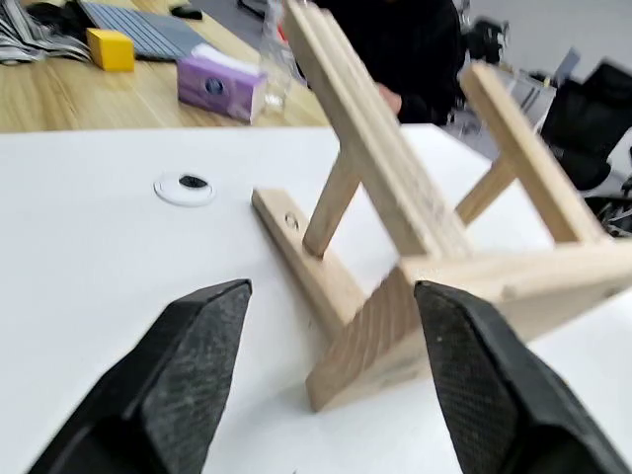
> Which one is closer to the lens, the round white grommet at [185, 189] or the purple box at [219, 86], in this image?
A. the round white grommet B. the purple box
A. the round white grommet
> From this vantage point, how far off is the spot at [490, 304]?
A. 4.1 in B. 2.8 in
B. 2.8 in
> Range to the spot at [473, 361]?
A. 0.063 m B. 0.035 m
A. 0.063 m
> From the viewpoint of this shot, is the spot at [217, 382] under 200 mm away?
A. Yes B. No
A. Yes
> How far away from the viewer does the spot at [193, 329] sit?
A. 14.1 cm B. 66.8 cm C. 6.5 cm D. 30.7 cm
C. 6.5 cm
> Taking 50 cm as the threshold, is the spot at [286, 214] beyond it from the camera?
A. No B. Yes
A. No
